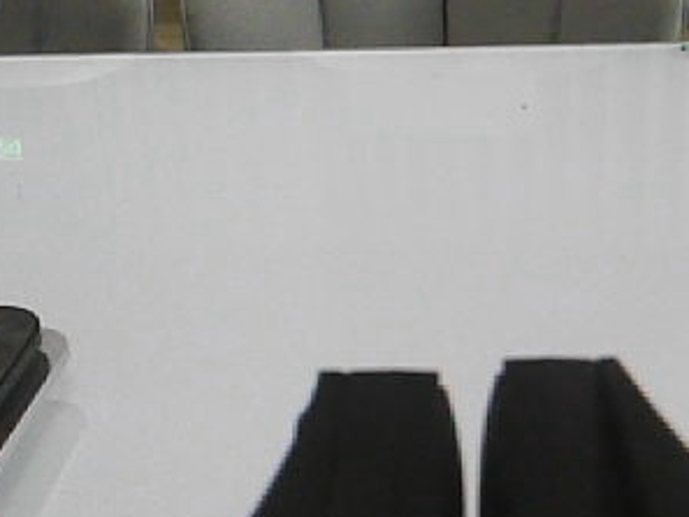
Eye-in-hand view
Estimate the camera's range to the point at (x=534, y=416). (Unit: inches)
4.5 in
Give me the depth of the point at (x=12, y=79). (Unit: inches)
34.0 in
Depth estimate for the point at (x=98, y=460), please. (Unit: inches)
17.7 in
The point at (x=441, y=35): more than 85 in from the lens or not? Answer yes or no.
no
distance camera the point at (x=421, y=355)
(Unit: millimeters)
495 mm
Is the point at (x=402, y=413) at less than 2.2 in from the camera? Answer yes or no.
no
